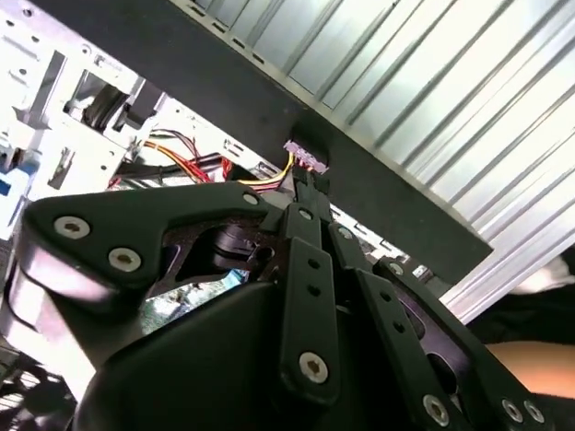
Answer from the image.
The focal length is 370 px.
hey which is further back, pixel (506,352) or pixel (233,121)
Answer in a sentence.
Pixel (506,352) is deeper.
hey which is further back, pixel (355,409) or pixel (391,235)
Answer in a sentence.
Pixel (391,235) is deeper.
hey which is further back, pixel (344,136) or pixel (330,37)
Answer in a sentence.
Pixel (330,37) is deeper.
Tell me the distance from the viewpoint to pixel (33,146). Answer in a sentence.
Its depth is about 188 millimetres.
How far does pixel (33,146) sit from pixel (506,352)? Tell me briefly.
Roughly 611 millimetres.
Distance between pixel (344,136) and pixel (391,235) please
Answer in a sentence.
That's roughly 71 millimetres.
How far is pixel (233,121) located from pixel (330,37)? Tell me briefly.
Estimated: 188 millimetres.
